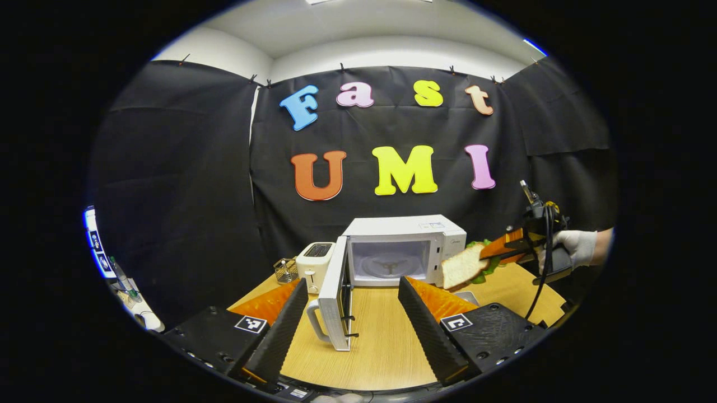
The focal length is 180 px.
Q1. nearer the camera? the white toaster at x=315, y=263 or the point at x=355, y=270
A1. The white toaster at x=315, y=263.

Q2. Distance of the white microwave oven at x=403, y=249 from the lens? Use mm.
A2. 647mm.

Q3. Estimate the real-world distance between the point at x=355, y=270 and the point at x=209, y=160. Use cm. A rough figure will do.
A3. 85cm.

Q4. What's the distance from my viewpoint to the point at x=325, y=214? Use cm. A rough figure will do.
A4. 91cm.

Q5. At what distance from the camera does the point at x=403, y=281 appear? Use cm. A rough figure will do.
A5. 13cm.

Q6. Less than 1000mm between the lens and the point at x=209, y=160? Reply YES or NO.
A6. YES.

